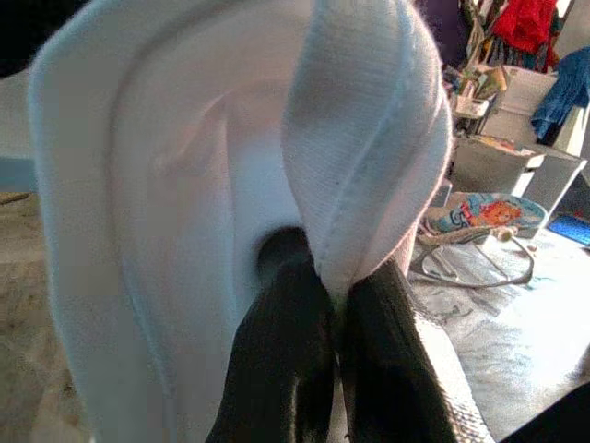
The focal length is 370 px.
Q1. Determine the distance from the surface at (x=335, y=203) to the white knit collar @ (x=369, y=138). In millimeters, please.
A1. Around 11 mm

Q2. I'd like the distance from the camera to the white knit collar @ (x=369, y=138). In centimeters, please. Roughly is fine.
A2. Around 6 cm

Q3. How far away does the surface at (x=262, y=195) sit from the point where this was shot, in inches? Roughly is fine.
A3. Around 4 in

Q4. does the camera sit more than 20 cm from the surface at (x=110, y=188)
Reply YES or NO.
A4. NO

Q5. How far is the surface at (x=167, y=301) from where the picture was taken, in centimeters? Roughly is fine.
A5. Around 10 cm

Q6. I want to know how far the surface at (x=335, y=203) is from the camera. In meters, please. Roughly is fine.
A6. Around 0.06 m

